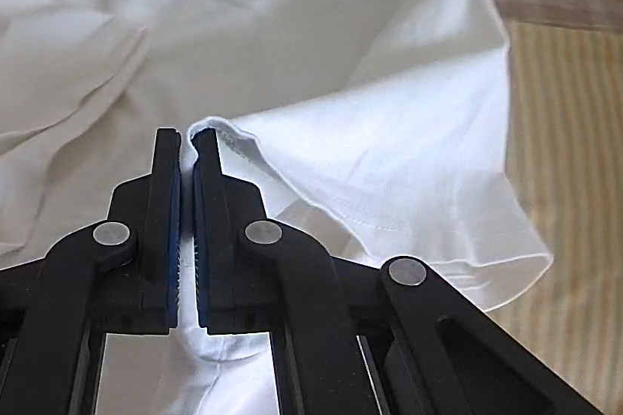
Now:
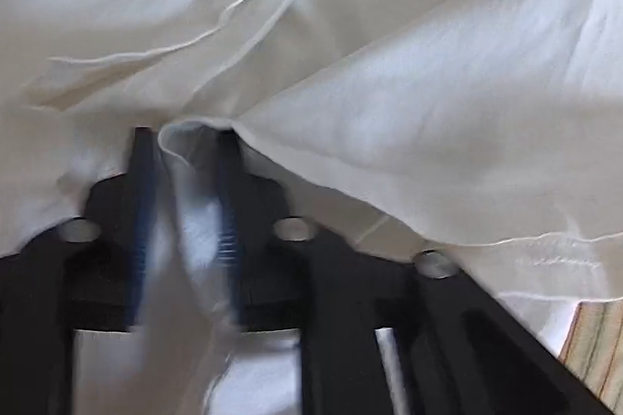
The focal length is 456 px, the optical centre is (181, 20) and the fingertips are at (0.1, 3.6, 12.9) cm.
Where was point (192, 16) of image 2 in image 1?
[57, 104]
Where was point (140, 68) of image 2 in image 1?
[22, 141]
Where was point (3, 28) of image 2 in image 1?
out of view
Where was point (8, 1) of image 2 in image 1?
out of view
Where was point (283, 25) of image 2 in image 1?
[119, 109]
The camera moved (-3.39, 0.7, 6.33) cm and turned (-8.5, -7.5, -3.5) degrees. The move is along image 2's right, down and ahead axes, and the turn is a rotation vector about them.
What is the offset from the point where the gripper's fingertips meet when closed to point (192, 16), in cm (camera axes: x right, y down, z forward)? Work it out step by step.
Same point in image 1: (57, 104)
Lens distortion: too large to triangulate
Estimated depth ≈ 14.0 cm
Right of the camera = (x - centre x) * depth / focal length = (192 - 181) * 14.0 / 456 = 0.3 cm
Down from the camera = (y - centre y) * depth / focal length = (16 - 20) * 14.0 / 456 = -0.1 cm
From the fingertips = (right, down, depth) - fingertips = (0.3, -0.1, 14.0) - (0.1, 3.6, 12.9) = (0.2, -3.7, 1.1) cm
If I closed now, would that point be between the fingertips? no
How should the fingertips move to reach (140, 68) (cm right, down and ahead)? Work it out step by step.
Same point in image 1: (22, 141)
Lens distortion: too large to triangulate
Estimated depth ≈ 13.4 cm
Right of the camera = (x - centre x) * depth / focal length = (140 - 181) * 13.4 / 456 = -1.2 cm
Down from the camera = (y - centre y) * depth / focal length = (68 - 20) * 13.4 / 456 = 1.4 cm
From the fingertips = (right, down, depth) - fingertips = (-1.2, 1.4, 13.4) - (0.1, 3.6, 12.9) = (-1.3, -2.2, 0.5) cm
If I closed now, would that point be between the fingertips? no
